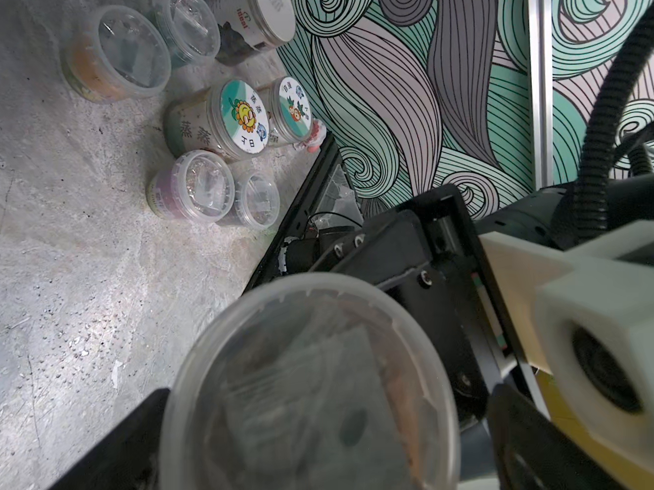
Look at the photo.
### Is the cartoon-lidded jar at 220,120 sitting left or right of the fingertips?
left

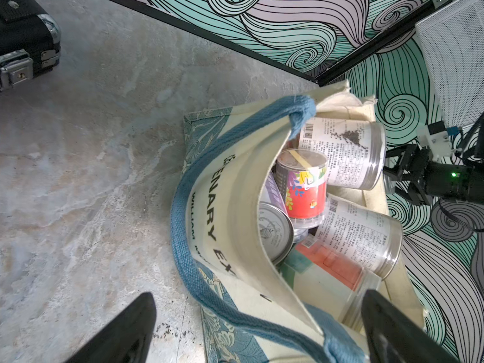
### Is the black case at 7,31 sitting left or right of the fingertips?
left

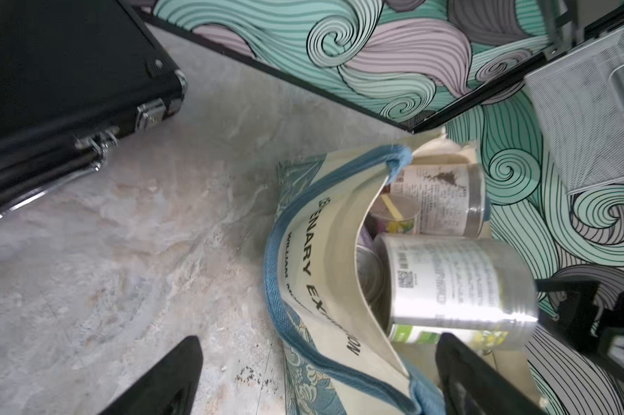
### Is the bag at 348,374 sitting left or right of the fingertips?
right

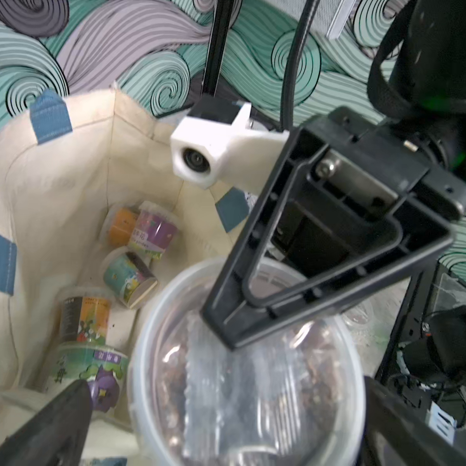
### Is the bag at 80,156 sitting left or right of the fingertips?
left

